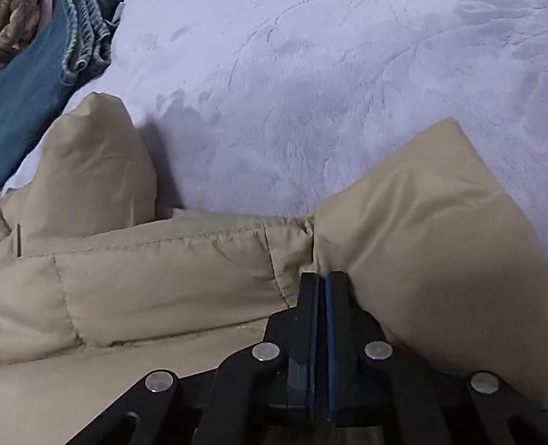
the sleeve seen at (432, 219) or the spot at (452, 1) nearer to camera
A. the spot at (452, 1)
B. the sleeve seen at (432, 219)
B
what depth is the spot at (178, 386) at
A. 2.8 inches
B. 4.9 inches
A
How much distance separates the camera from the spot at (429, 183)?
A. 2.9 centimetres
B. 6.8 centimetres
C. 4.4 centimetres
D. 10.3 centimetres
D
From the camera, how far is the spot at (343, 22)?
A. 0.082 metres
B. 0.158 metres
B
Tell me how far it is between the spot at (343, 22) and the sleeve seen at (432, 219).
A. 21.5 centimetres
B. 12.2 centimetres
B
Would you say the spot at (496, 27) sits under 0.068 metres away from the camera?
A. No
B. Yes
A
